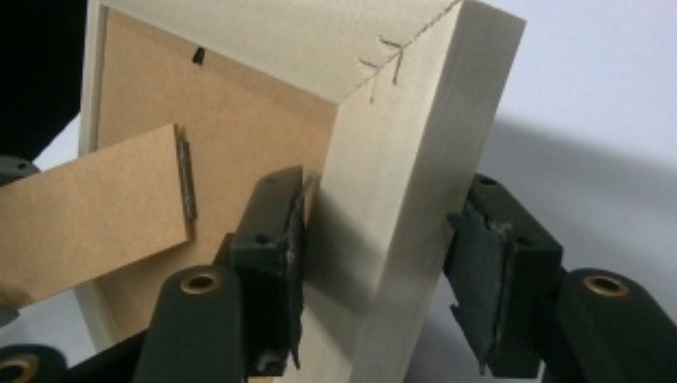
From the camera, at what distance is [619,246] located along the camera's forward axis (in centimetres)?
16.9

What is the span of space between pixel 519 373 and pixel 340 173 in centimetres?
4.6

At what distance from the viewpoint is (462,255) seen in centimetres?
8.9

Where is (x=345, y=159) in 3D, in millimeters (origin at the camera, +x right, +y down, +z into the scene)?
(1, -6, 90)

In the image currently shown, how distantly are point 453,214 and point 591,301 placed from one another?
3.0cm

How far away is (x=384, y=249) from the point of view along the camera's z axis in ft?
0.277

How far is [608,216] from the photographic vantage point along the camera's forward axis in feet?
0.578

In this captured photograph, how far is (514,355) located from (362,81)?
0.179 feet

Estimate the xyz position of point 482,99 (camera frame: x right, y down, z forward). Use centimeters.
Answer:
(2.5, -1.6, 8.4)

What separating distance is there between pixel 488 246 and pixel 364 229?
0.072 feet

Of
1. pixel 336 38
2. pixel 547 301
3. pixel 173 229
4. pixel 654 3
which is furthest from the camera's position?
pixel 654 3

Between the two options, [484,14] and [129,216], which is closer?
[484,14]

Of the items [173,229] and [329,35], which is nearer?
[329,35]

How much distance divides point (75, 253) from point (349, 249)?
0.147 metres

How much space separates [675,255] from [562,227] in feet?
0.119

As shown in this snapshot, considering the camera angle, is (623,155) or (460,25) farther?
(623,155)

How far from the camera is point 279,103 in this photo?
12.9 centimetres

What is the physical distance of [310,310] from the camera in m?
0.098

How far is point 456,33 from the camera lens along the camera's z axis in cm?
7.4

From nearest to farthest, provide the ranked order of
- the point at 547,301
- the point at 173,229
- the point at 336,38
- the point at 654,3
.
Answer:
1. the point at 547,301
2. the point at 336,38
3. the point at 173,229
4. the point at 654,3

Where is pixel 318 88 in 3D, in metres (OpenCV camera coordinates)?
(-0.004, -0.022, 0.100)

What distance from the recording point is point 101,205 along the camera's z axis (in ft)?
0.607

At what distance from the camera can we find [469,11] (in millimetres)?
75
